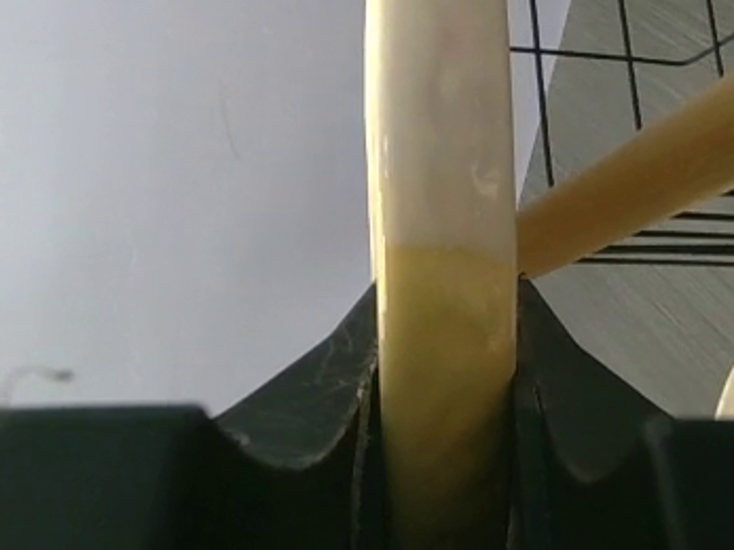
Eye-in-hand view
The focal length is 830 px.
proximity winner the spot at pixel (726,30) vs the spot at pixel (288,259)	spot at pixel (726,30)
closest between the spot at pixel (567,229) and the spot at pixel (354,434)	spot at pixel (354,434)
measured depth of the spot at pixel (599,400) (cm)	9
